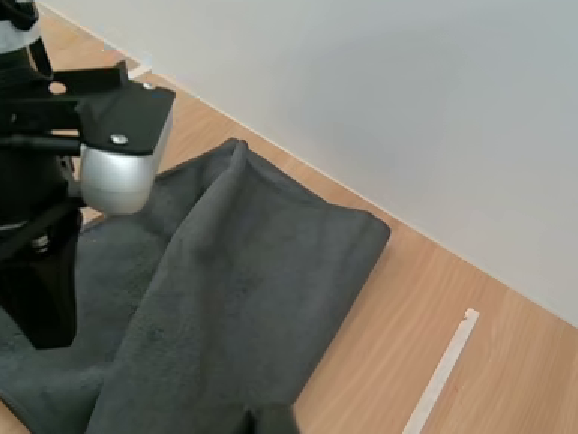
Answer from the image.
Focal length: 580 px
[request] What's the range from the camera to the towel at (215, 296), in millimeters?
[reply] approx. 466 mm
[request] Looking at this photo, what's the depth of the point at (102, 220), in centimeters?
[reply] approx. 50.1 cm
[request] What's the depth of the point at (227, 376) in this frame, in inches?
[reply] approx. 16.6 in
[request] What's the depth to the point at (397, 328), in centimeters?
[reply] approx. 49.4 cm
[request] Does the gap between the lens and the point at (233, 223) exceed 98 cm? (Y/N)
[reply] N
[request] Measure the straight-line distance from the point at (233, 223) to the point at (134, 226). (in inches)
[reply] approx. 3.4 in
